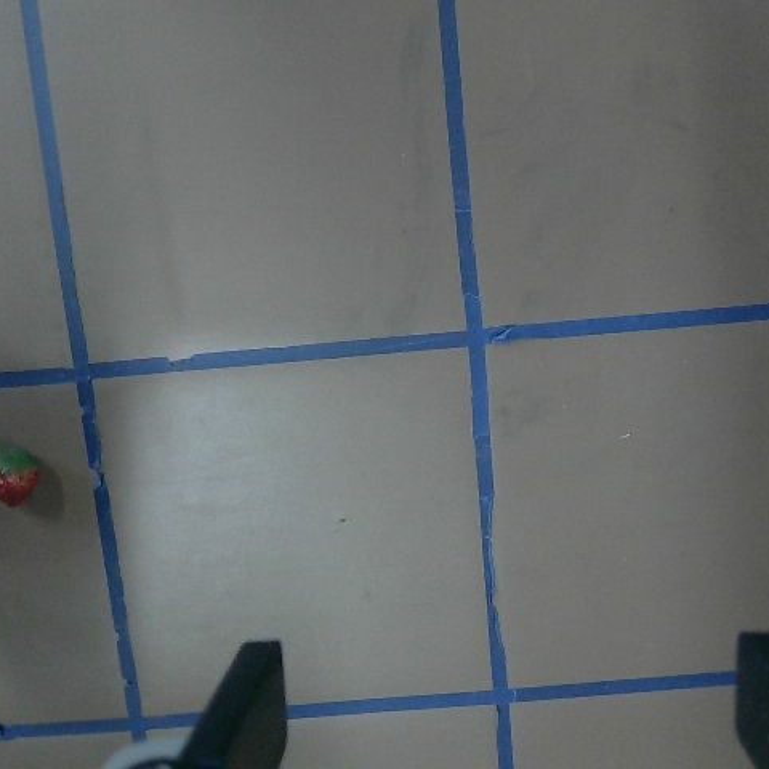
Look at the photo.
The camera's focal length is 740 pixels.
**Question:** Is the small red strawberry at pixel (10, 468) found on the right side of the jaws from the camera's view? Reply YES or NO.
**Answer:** NO

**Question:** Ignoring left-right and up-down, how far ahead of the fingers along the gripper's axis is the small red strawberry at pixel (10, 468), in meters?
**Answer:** For the fingertips to be even with the small red strawberry at pixel (10, 468), the arm must advance 0.278 m.

